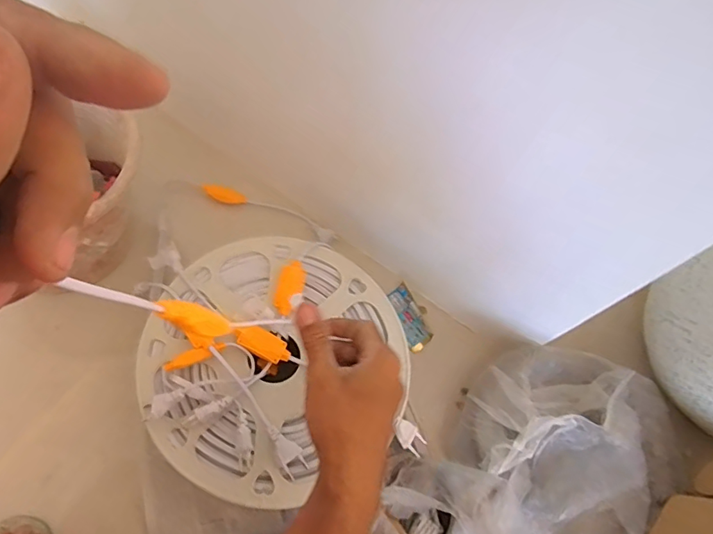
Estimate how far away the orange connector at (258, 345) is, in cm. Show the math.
Opposite edges: (235, 329), (289, 359)
Physical size ≈ 6.8 cm
Size in the image = sqrt((289 - 235)^2 + (359 - 329)^2) = 62 px
Focal length ≈ 490 px
Depth = focal length * physical size / size in the image = 490 * 6.8 / 62 = 53.7 cm
